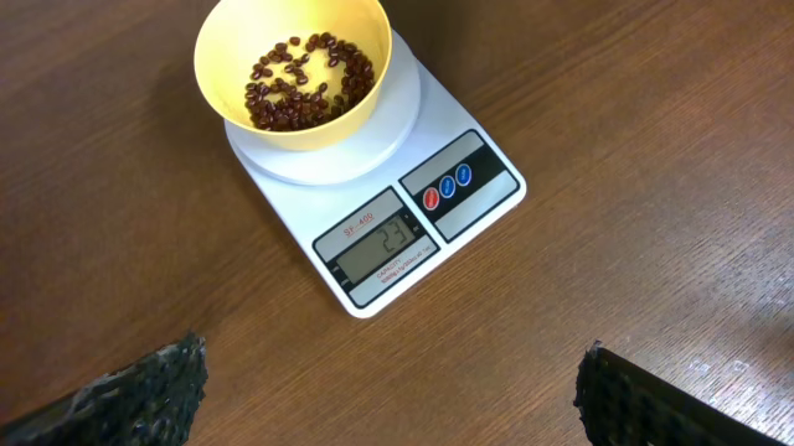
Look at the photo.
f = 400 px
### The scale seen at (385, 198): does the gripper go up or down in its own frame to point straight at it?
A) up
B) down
B)

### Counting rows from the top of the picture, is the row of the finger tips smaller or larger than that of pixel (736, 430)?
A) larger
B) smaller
B)

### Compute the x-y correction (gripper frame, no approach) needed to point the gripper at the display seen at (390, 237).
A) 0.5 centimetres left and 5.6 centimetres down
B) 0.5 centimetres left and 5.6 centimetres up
A)

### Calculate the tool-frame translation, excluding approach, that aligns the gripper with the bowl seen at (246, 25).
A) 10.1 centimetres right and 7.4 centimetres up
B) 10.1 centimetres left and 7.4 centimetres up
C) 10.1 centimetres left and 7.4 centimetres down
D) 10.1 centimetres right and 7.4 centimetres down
B)

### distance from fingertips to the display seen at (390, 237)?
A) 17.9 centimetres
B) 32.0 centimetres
A)

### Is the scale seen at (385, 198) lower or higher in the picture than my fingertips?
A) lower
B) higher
B)

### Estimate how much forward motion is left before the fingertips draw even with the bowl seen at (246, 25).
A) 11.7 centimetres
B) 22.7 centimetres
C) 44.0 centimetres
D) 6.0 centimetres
B)

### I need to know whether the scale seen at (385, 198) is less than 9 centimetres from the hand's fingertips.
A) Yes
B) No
B)

